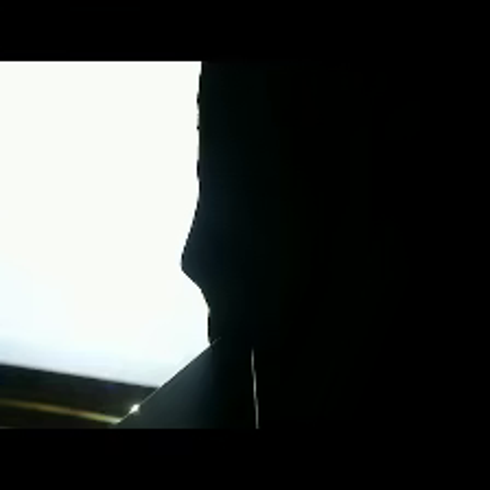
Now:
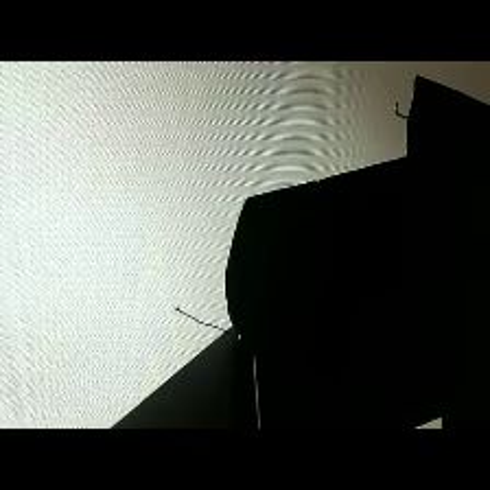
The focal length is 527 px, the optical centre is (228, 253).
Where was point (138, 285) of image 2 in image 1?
out of view
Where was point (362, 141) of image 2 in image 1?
out of view
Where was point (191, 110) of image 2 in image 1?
out of view
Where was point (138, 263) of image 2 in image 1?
out of view
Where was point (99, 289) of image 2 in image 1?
out of view
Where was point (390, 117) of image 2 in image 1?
out of view
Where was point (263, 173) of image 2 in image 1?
out of view
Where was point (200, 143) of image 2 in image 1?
out of view
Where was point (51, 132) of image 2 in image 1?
out of view
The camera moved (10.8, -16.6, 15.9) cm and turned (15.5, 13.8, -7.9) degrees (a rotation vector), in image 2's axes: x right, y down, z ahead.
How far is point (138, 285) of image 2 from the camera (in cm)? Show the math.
Same point in image 1: out of view, so can't triangulate
Depth ≈ 16.6 cm
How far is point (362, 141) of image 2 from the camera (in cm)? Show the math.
Same point in image 1: out of view, so can't triangulate
Depth ≈ 19.8 cm
